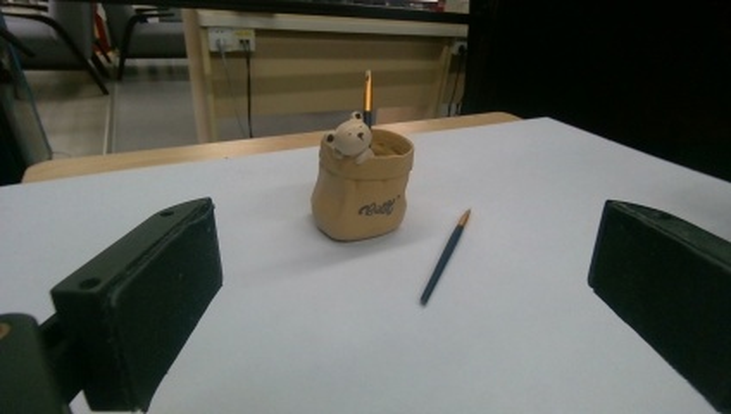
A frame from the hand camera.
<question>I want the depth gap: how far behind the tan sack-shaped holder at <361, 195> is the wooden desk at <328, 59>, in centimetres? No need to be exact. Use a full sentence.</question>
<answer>The wooden desk at <328, 59> is more remote from the camera than the tan sack-shaped holder at <361, 195> by 136 centimeters.</answer>
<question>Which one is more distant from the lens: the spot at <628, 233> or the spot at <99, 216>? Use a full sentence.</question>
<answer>For the spot at <628, 233> versus the spot at <99, 216>, the deeper object is the spot at <99, 216>.</answer>
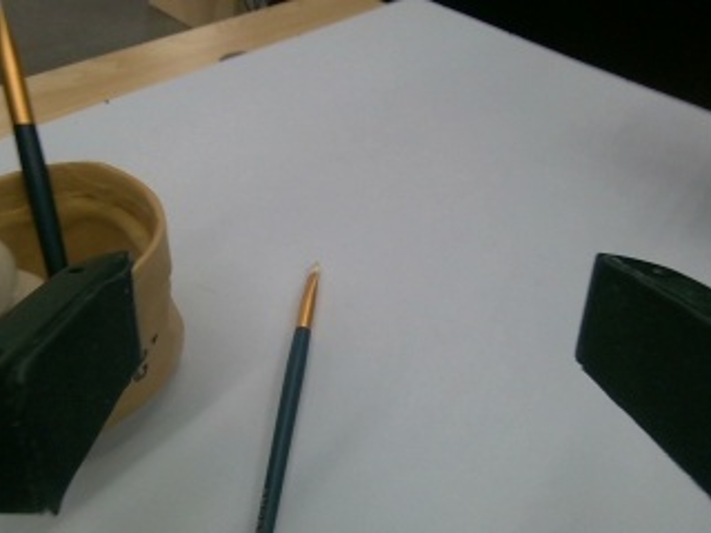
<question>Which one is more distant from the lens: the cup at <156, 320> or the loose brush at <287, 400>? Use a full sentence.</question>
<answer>For the cup at <156, 320> versus the loose brush at <287, 400>, the deeper object is the loose brush.</answer>
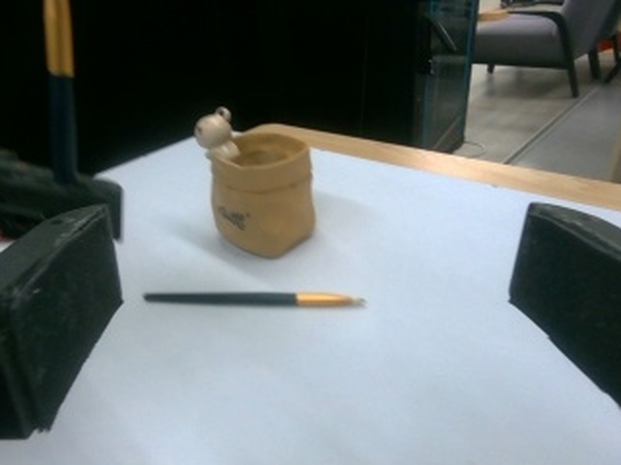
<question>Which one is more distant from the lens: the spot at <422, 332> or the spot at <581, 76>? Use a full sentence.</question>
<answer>For the spot at <422, 332> versus the spot at <581, 76>, the deeper object is the spot at <581, 76>.</answer>
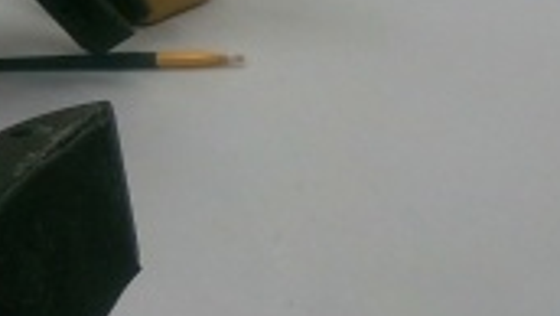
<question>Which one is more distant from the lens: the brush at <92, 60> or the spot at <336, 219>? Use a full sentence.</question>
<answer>For the brush at <92, 60> versus the spot at <336, 219>, the deeper object is the brush at <92, 60>.</answer>
